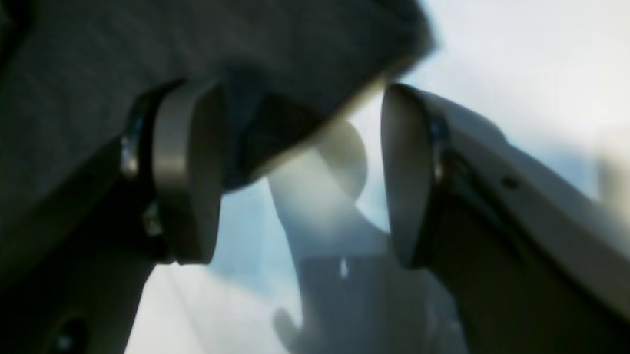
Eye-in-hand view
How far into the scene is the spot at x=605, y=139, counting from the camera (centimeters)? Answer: It's 10.1 cm away.
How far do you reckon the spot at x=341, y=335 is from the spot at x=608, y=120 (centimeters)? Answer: Best guess: 9.6 cm.
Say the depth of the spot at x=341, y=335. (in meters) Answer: 0.139 m.
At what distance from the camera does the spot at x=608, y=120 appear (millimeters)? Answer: Maybe 100 mm.
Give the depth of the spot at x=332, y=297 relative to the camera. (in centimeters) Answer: 13.8 cm from the camera.
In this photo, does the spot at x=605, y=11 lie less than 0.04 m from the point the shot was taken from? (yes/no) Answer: no
